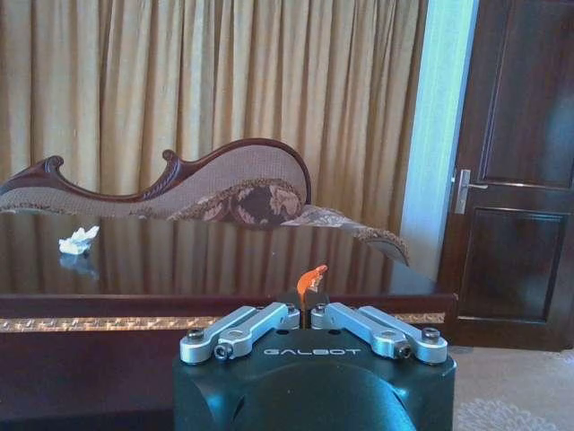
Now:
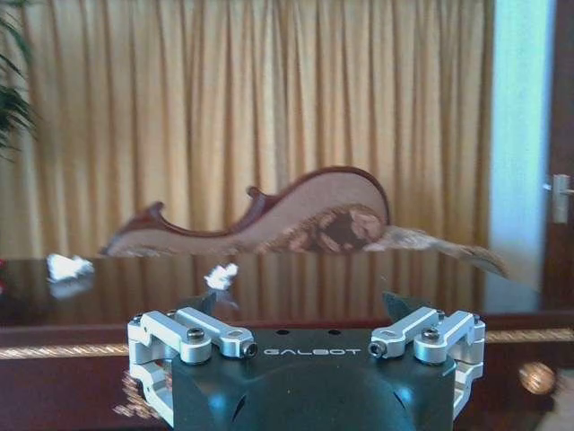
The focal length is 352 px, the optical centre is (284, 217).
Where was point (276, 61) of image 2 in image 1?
[208, 17]
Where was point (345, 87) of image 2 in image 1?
[280, 58]
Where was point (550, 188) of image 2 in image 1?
[455, 181]
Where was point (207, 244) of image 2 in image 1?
[112, 209]
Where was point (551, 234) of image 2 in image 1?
[450, 224]
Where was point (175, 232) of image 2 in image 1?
[74, 192]
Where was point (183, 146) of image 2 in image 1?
[94, 97]
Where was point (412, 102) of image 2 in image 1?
[344, 84]
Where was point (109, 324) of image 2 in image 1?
out of view
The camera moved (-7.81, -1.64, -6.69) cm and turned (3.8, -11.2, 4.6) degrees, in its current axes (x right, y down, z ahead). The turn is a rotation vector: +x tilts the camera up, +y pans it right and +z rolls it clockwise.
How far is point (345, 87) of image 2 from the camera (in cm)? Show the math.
In image 1: (280, 58)
Lens distortion: small
With the camera's turn undone = (280, 58) rotated by (-3.8, 11.2, -4.6) degrees = (337, 82)
Disparity in x = 337 − 345 = -8 px, too small to triangulate
Depth by eye ≈ 260.6 cm
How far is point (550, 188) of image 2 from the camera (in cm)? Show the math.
In image 1: (455, 181)
Lens distortion: small
With the camera's turn undone = (455, 181) rotated by (-3.8, 11.2, -4.6) degrees = (546, 183)
Disparity in y = 183 − 188 = -5 px, too small to triangulate
Depth by eye ≈ 175.5 cm
